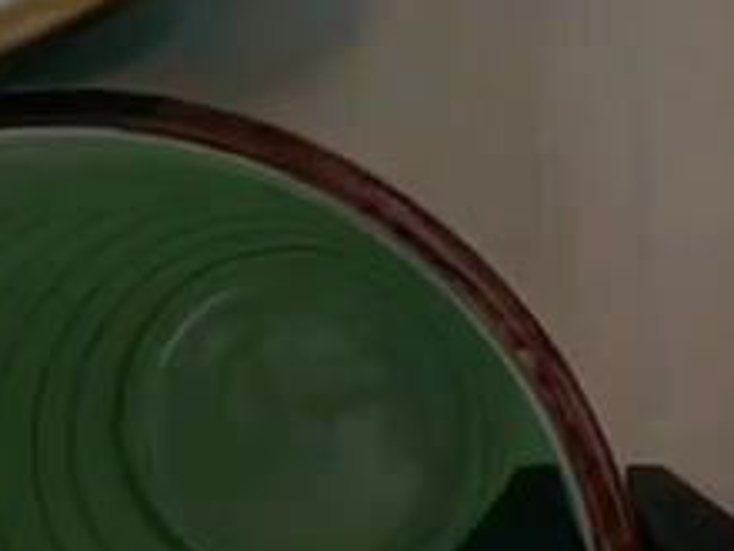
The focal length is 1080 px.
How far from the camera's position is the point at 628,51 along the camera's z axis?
0.178 meters

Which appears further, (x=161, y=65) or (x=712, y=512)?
(x=161, y=65)

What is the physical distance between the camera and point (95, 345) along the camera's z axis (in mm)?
159

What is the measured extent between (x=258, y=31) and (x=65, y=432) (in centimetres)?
7.1

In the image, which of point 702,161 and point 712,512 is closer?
point 712,512

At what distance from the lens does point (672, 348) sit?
181 mm

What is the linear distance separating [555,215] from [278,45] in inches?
2.10

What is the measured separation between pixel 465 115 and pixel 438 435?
55 mm

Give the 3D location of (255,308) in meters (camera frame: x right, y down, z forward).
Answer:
(-0.016, 0.005, 0.167)

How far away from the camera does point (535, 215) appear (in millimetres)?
181

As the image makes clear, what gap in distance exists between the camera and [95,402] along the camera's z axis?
0.163m

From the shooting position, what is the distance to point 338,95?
18.2 centimetres

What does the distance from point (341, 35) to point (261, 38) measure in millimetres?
13

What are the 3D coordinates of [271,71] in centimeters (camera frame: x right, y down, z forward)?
(-1.5, -3.3, 18.2)

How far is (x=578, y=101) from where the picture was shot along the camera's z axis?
0.179 metres

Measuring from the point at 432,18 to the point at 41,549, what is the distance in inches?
3.96

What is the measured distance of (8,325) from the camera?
0.143 metres

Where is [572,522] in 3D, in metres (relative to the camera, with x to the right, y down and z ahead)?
(0.017, 0.021, 0.087)

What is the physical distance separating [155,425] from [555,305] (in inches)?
2.66

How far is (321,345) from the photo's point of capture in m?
0.166
